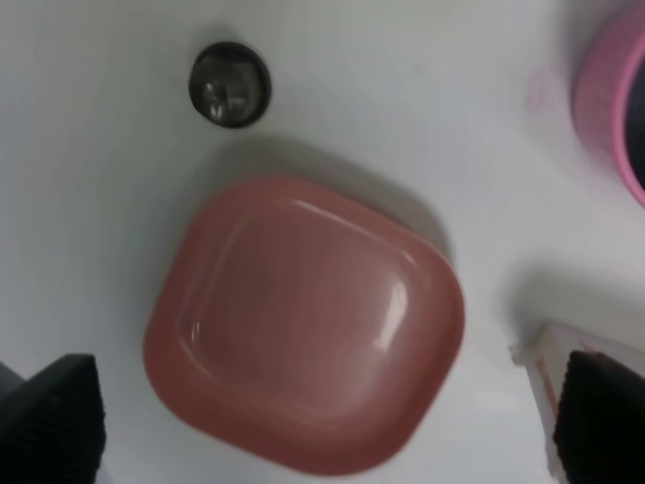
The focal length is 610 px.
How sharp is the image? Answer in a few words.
Slightly blurry and soft
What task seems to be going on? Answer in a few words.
Tabletop object handling
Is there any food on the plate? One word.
No
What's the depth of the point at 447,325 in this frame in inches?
11.0 inches.
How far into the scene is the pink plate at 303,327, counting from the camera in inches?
11.6 inches.
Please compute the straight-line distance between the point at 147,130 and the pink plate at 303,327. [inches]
4.6 inches.
